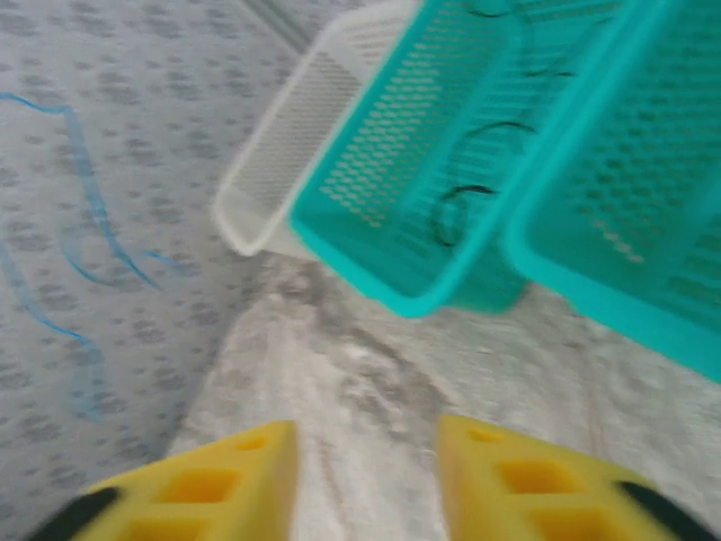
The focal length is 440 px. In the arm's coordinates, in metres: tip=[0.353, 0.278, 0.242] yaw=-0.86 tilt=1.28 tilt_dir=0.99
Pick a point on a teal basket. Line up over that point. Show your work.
Teal basket: pixel (614, 225)
Where the gripper would land: below the picture
Offset right in the picture ≈ 0.052 m
Offset up in the picture ≈ 0.156 m
Picture right, in the arm's axes = (cos(yaw), sin(yaw)) = (cos(-0.86), sin(-0.86)) = (0.652, -0.758)
Picture up, in the arm's axes = (-sin(yaw), cos(yaw)) = (0.758, 0.652)
Move = offset right × picture right + offset up × picture up = 0.052 × (0.652, -0.758) + 0.156 × (0.758, 0.652) = (0.152, 0.062) m
Target = tip + move = (0.353, 0.278) + (0.152, 0.062) = (0.505, 0.340) m
Distance to move = √(0.152² + 0.062²) = 0.164 m
Already lined up (within 0.02 m)? 0.164 ≥ 0.02, so no
